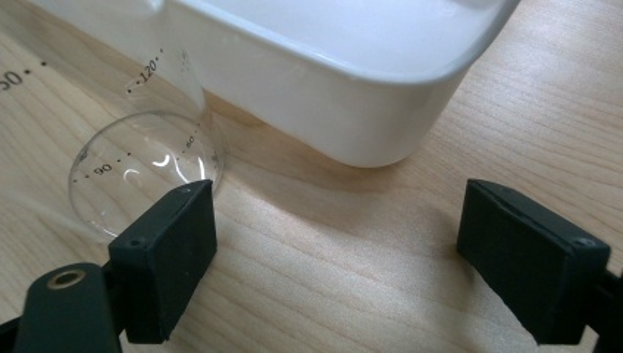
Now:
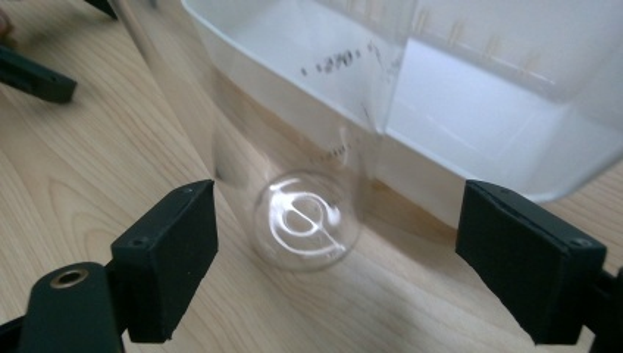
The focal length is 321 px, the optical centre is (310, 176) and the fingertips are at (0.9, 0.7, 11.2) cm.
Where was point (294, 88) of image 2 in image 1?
out of view
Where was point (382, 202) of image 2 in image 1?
[256, 142]
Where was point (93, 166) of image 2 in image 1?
out of view
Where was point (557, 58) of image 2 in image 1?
out of view
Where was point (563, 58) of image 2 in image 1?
out of view
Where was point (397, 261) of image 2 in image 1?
[271, 217]
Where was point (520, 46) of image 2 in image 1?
out of view
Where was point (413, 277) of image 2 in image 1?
[292, 237]
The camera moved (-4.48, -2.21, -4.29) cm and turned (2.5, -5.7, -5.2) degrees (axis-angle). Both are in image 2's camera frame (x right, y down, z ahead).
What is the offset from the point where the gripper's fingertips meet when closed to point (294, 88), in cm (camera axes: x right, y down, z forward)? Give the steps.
Match in image 1: out of view, so can't triangulate
Estimated depth: about 12.3 cm
Right of the camera = (x - centre x) * depth / focal length = (294 - 310) * 12.3 / 321 = -0.6 cm
Down from the camera = (y - centre y) * depth / focal length = (88 - 176) * 12.3 / 321 = -3.4 cm
Offset = (right, down, depth) - fingertips = (-0.6, -3.4, 12.3) - (0.9, 0.7, 11.2) = (-1.5, -4.1, 1.1) cm
If I closed now, would that point be between the fingertips? no
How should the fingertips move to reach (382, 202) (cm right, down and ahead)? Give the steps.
Match in image 1: (256, 142)
Lens distortion: small
With the camera's turn undone = (256, 142) rotated by (-2.5, 5.7, 5.2) degrees = (291, 153)
Shift in x = 291 - 382 = -91 px
Pixels from centre = 291 - 310 = -19 px
Depth = (focal length * move right - pixels from centre * move ahead) / shift = (321 * (-4.48) - (-19) * (-4.29)) / (-91) = (-1438.08 - 81.51) / (-91) = -1519.59 / (-91) = 16.7 cm
Right of the camera = (x - centre x) * depth / focal length = (382 - 310) * 16.7 / 321 = 3.7 cm
Down from the camera = (y - centre y) * depth / focal length = (202 - 176) * 16.7 / 321 = 1.4 cm
Offset = (right, down, depth) - fingertips = (3.7, 1.4, 16.7) - (0.9, 0.7, 11.2) = (2.8, 0.7, 5.5) cm
If I closed now, would that point be between the fingertips? no
